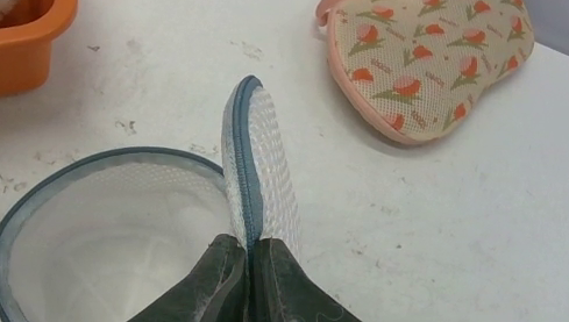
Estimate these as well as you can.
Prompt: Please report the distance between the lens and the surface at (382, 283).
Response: Approximately 44.6 cm.

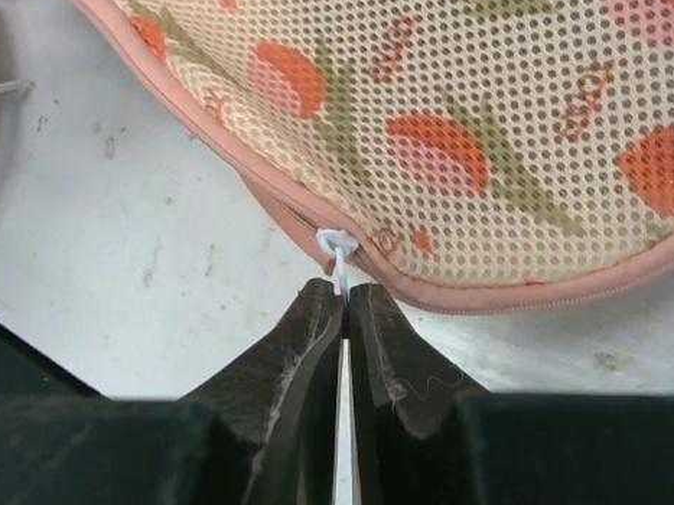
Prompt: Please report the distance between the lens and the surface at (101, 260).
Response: Approximately 30.4 cm.

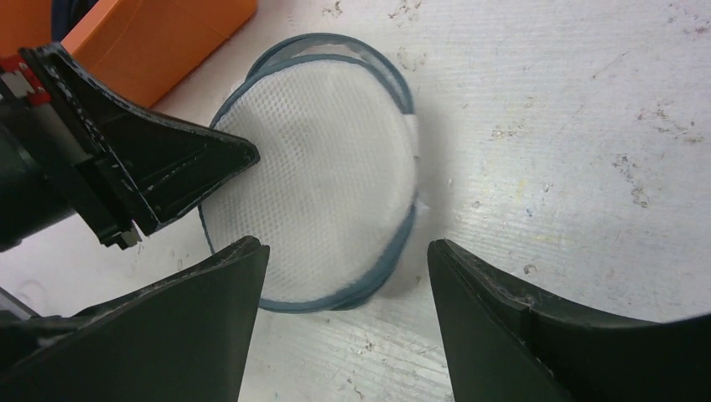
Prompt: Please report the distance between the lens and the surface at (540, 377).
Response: Approximately 6.4 cm.

